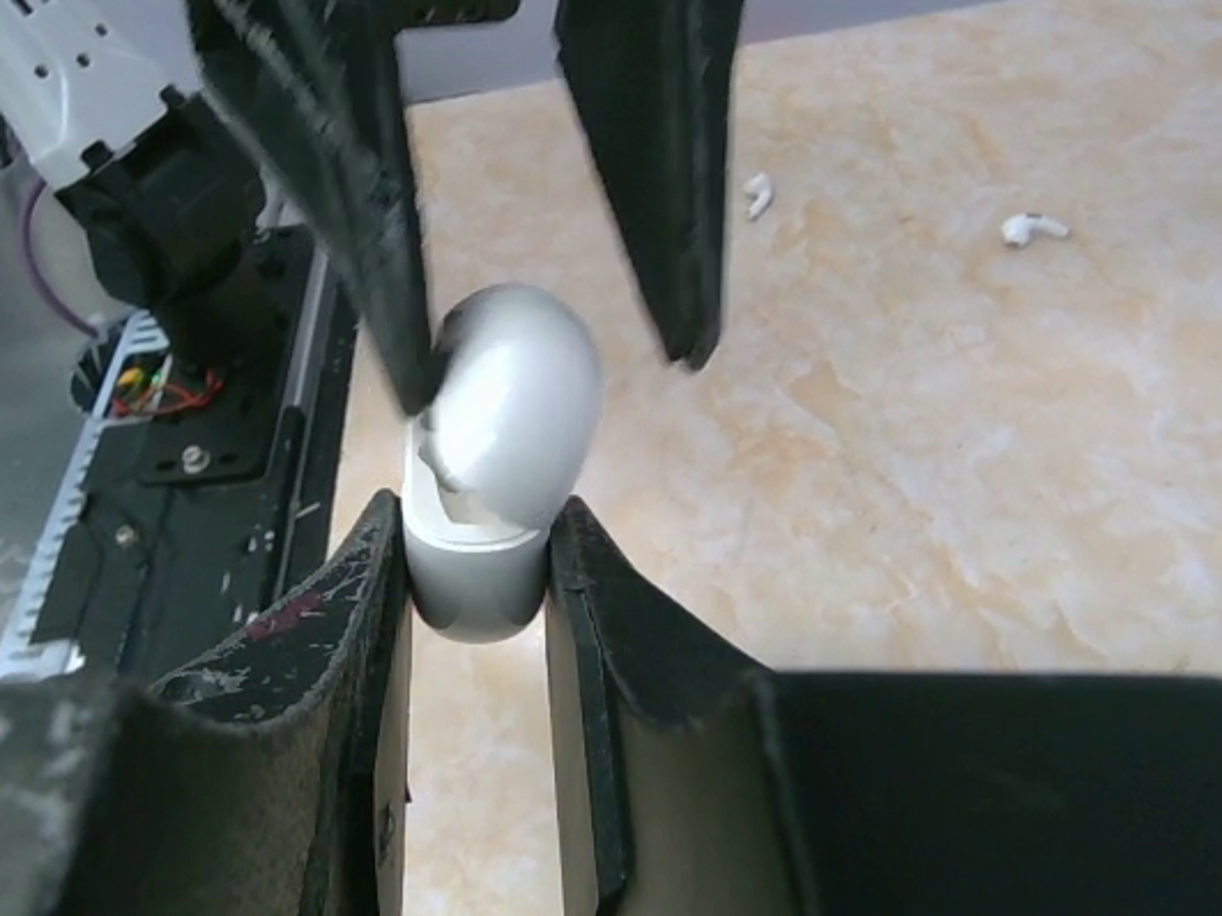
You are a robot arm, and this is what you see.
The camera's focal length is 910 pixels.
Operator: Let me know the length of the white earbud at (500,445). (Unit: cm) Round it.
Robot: 5
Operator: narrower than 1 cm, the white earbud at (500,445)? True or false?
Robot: false
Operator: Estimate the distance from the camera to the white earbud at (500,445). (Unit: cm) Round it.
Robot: 12
